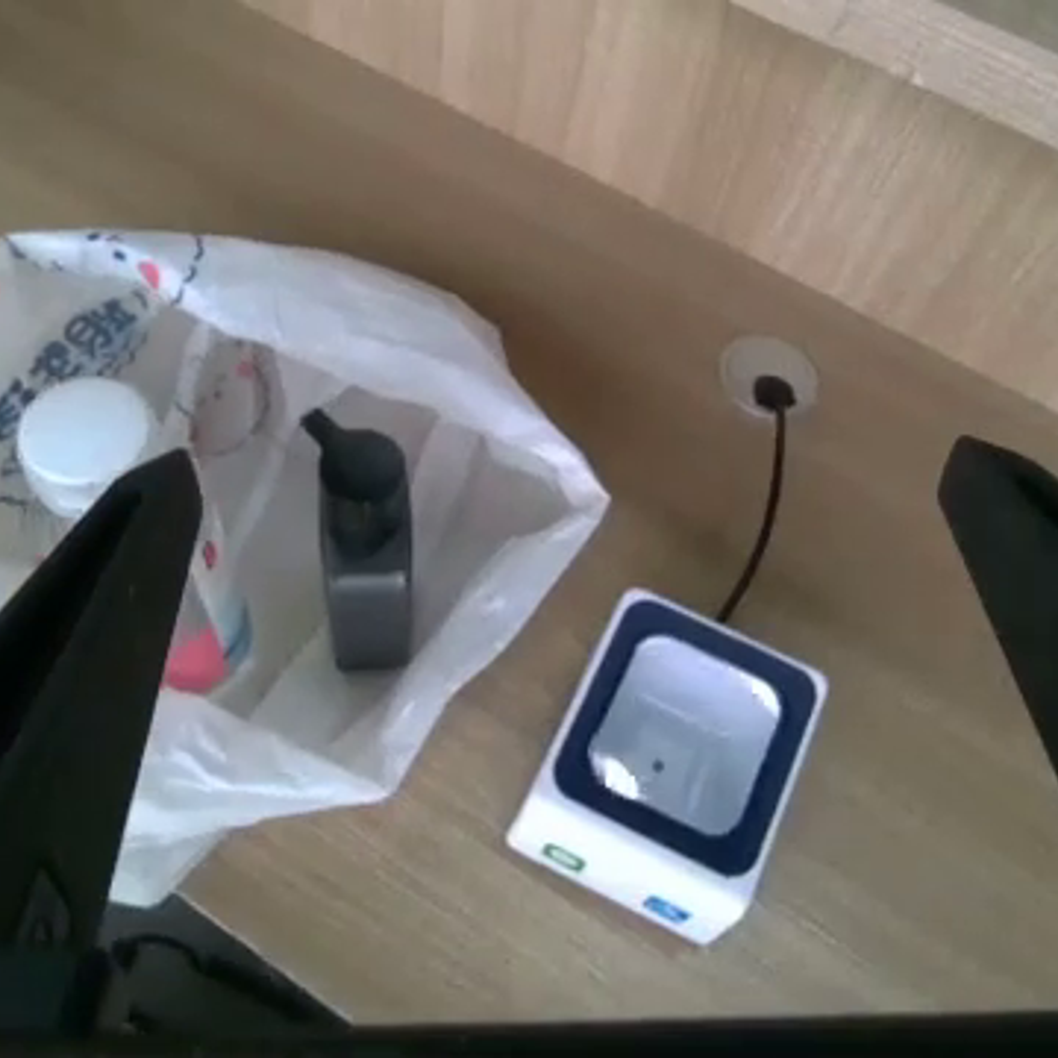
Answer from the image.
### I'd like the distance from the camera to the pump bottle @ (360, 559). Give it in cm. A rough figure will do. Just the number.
36

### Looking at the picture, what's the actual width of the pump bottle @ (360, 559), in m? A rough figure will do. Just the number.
0.03

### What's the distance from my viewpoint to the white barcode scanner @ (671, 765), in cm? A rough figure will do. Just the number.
37

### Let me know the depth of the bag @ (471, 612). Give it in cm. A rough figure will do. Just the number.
40

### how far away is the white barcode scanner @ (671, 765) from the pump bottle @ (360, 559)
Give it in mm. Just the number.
143

